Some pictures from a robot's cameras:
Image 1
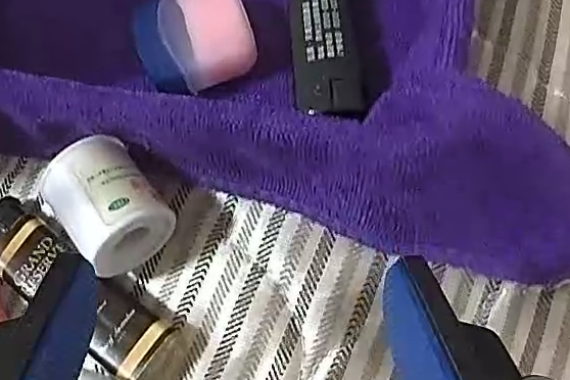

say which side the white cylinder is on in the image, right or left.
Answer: left
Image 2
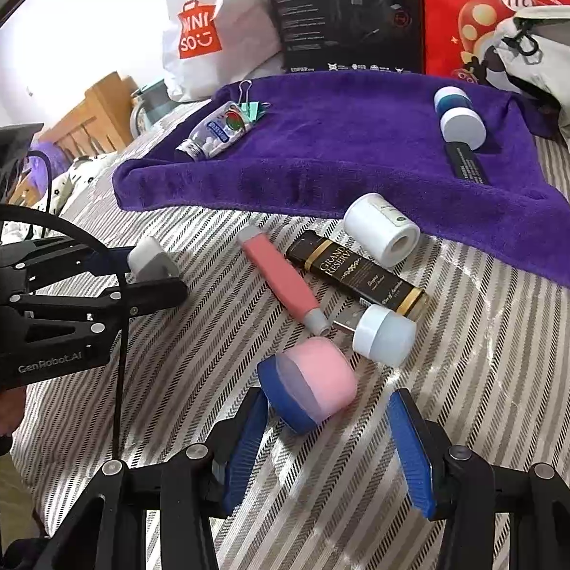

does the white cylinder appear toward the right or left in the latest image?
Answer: right
